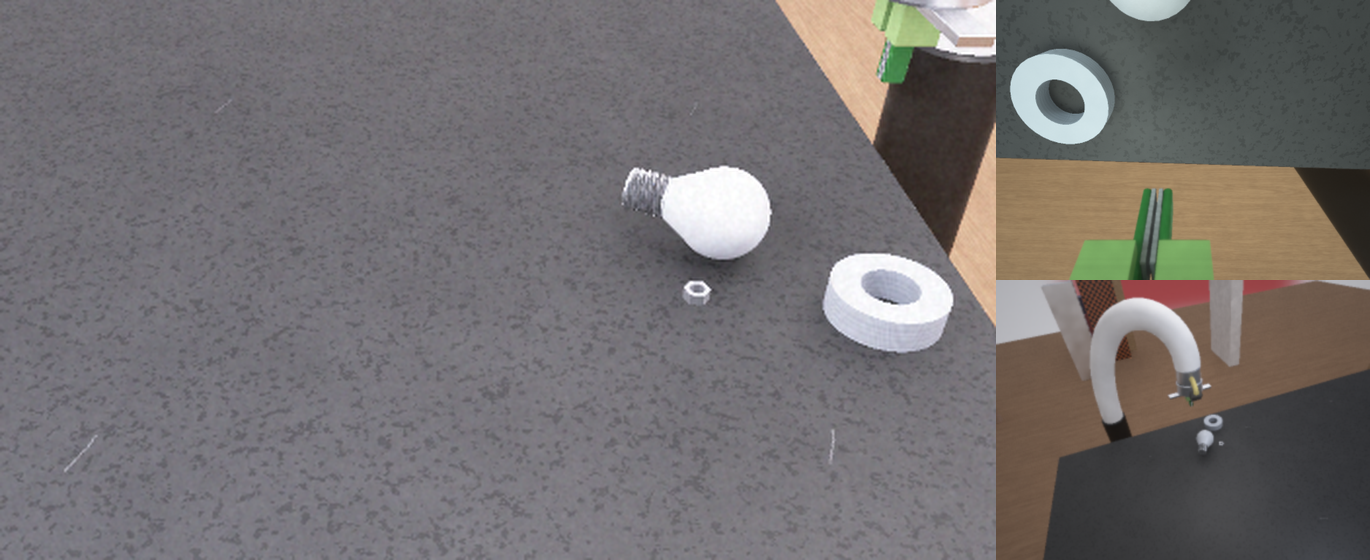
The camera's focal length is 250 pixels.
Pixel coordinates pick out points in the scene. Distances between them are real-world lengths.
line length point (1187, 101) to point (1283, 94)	71 millimeters
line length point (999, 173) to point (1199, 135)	1195 millimeters
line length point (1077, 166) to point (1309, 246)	1235 millimeters
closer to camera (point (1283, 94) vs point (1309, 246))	Point (1283, 94)
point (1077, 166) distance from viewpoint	1059 millimeters
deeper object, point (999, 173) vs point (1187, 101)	Point (999, 173)
